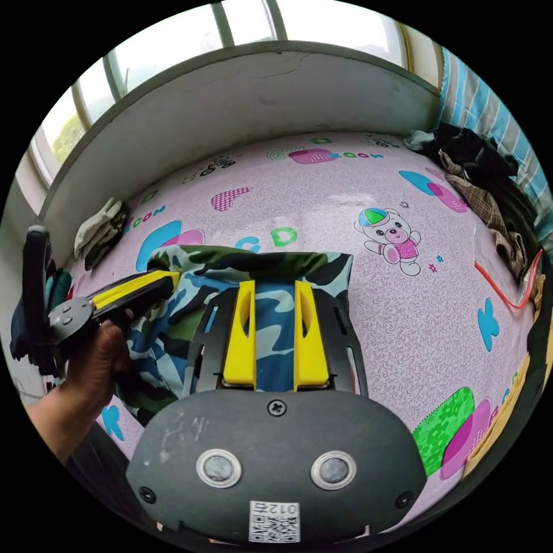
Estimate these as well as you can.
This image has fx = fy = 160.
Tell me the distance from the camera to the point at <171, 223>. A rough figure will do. 344 mm
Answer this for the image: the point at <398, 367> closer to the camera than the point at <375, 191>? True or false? true
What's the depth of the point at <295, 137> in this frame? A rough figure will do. 534 mm
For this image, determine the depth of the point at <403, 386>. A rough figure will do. 130 mm
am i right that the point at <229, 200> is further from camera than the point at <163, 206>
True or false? false
